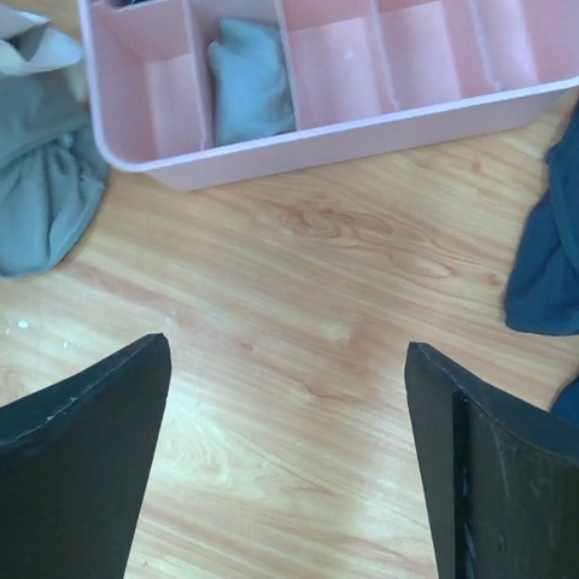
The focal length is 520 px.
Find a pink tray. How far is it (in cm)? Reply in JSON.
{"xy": [419, 72], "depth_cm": 38.1}
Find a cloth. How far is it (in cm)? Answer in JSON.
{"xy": [245, 57], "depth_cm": 35.3}
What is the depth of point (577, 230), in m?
0.339
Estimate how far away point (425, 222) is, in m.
0.374
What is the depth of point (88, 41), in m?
0.320
